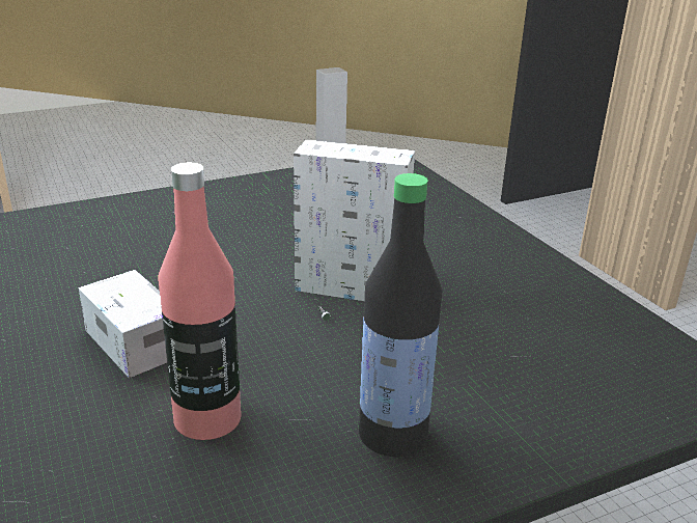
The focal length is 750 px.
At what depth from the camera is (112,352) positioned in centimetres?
92.3

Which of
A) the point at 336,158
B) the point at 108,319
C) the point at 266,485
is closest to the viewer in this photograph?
the point at 266,485

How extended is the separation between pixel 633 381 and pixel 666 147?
6.674 feet

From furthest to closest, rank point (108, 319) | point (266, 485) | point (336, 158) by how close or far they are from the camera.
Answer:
point (336, 158) → point (108, 319) → point (266, 485)

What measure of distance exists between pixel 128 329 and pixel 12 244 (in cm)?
44.7

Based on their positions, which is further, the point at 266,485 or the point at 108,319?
the point at 108,319

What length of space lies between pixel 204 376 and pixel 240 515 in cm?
14.3

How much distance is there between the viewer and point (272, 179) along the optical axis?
4.823 ft

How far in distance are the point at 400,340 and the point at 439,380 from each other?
21.1cm

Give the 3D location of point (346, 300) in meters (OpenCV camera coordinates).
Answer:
(-0.002, 0.056, 1.077)

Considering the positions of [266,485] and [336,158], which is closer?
[266,485]

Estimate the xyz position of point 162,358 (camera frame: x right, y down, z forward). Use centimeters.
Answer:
(-23.2, 12.1, 92.4)

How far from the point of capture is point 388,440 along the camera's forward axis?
2.592 ft

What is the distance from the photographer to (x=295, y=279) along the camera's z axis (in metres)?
1.086

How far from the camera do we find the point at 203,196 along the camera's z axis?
71.3 cm

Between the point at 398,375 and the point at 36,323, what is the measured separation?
1.764 feet

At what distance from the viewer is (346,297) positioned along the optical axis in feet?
3.539

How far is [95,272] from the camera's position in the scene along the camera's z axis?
112.8 centimetres

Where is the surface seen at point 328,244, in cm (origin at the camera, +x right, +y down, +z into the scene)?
(-2.8, -2.4, 104.6)

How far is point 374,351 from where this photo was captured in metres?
0.748

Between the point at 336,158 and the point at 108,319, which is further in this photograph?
the point at 336,158

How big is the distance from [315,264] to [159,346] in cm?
26.1

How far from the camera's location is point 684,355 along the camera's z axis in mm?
982
